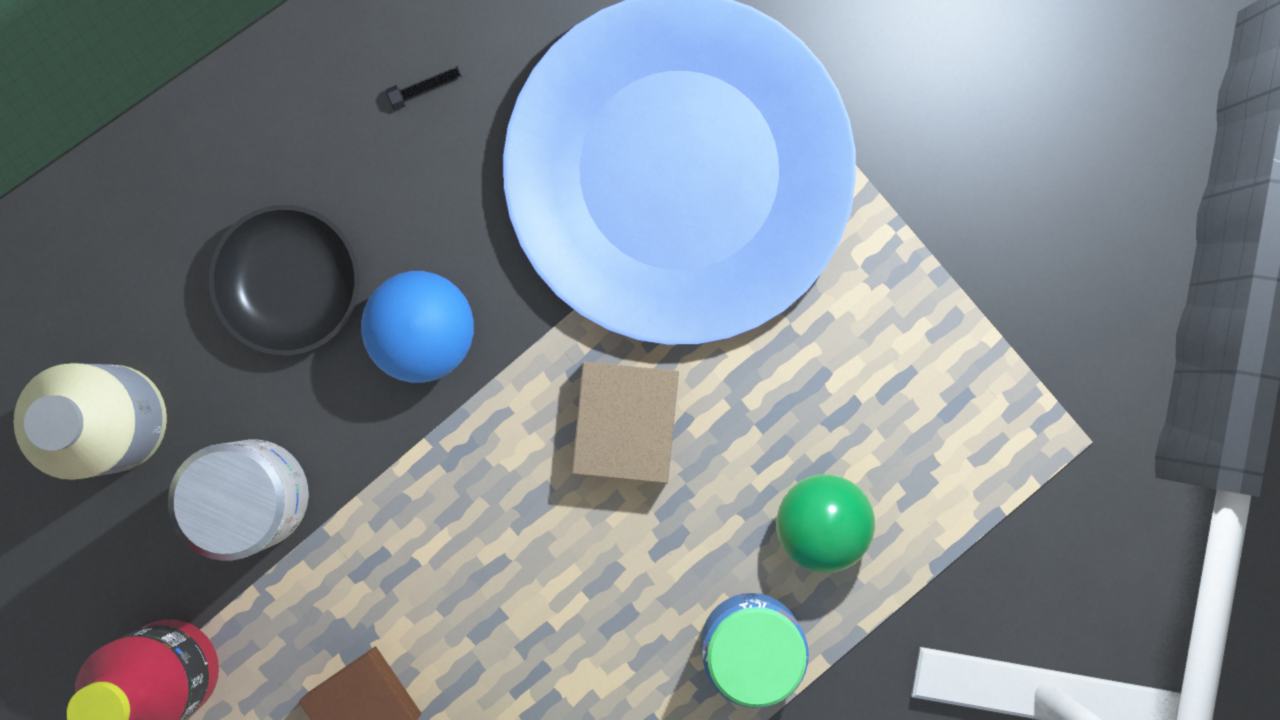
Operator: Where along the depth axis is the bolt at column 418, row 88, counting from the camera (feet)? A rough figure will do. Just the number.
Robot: 6
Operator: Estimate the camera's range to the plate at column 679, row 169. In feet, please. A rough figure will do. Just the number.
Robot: 6
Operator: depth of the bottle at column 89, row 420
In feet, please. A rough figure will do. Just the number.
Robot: 5
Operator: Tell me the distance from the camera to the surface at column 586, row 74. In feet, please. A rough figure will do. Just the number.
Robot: 6
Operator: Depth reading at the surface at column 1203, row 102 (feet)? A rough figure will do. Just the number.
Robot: 6
